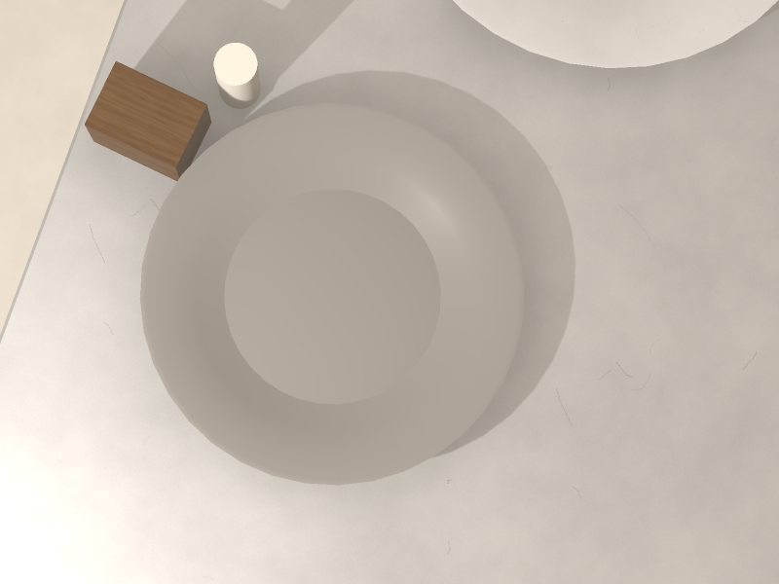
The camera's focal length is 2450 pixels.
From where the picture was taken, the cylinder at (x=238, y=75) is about 1.29 m away.
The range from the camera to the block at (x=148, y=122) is 1.30 m.
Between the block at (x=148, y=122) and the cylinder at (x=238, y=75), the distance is 0.05 m.
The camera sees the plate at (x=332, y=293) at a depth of 1.34 m.
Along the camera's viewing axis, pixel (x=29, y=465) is 1.33 m out.
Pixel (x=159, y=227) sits 1.33 m from the camera.
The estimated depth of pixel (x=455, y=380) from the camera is 1.33 m.
